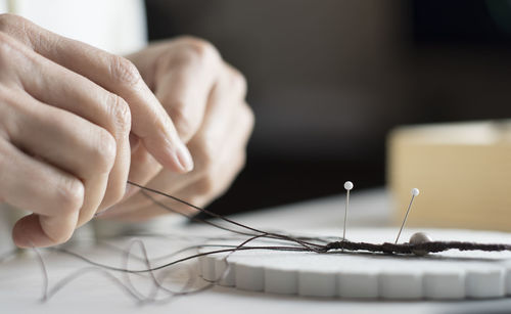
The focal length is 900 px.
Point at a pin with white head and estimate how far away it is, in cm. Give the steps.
Pixel: (347, 189)
Edges: (343, 239), (349, 181)
Span in the image = sqrt((349 - 343)**2 + (239 - 181)**2) = 58 px
True span ~ 2.5 cm
Depth = focal length * true span / span in the image = 900 * 2.5 / 58 = 38.8 cm
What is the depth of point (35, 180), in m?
0.336
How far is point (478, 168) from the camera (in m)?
0.562
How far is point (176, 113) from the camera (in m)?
0.456
